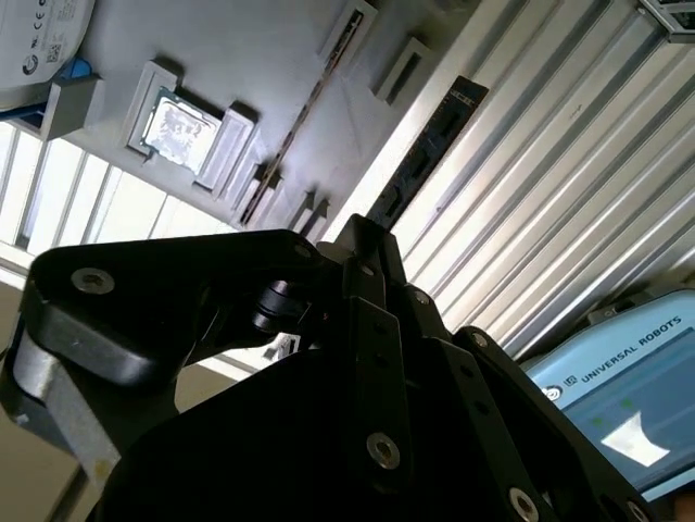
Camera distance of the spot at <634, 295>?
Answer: It's 32.5 centimetres away.
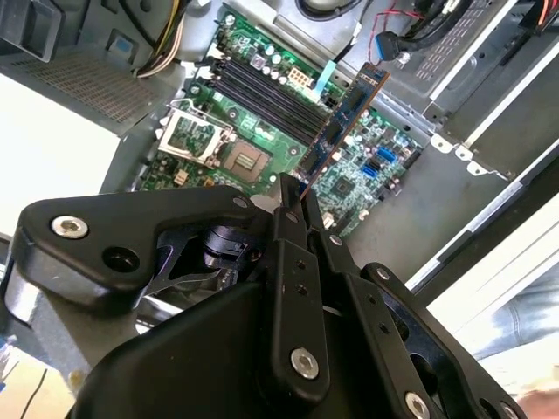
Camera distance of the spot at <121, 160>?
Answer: It's 26.0 centimetres away.
